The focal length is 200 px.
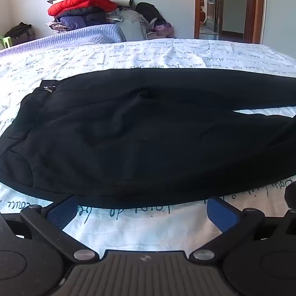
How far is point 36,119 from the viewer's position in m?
0.327

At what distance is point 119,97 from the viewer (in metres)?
0.328

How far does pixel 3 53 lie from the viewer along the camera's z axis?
1077 millimetres

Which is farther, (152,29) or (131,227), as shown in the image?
(152,29)

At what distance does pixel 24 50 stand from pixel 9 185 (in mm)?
1288

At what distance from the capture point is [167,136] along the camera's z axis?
0.279 metres

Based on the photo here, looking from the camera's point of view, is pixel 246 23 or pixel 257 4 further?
pixel 246 23

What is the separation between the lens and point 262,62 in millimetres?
537

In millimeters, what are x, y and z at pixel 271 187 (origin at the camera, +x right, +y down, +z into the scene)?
(145, 47, 204)

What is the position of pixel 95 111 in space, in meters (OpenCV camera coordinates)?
(-0.087, -0.060, 0.324)

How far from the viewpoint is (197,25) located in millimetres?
2256

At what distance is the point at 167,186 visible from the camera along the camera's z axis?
0.209 metres

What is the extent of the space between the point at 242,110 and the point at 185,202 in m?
0.221

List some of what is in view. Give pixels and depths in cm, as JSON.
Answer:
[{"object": "doorway", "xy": [218, 1], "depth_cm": 316.5}, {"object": "red jacket", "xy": [84, 3], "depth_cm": 148.7}]

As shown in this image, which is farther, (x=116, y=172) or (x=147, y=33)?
(x=147, y=33)

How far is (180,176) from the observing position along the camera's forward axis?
0.701 feet

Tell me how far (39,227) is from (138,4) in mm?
2641

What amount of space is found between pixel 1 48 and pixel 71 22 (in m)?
0.948
